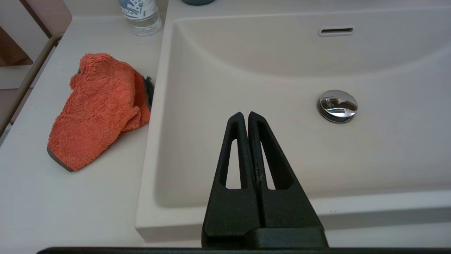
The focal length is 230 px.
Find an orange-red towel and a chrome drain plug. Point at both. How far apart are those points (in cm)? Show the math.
Orange-red towel: pixel (97, 107), depth ≈ 29.4 cm
Chrome drain plug: pixel (337, 105), depth ≈ 41.8 cm
Offset across the image ≈ 37.0 cm
Depth offset = 41.8 − 29.4 = 12.4 cm
Distance = √(offset across the image² + depth offset²) = √(37.0² + 12.4²) = 39.0 cm
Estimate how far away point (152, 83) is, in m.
0.39
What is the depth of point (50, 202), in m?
0.28
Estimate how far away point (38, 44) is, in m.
0.55
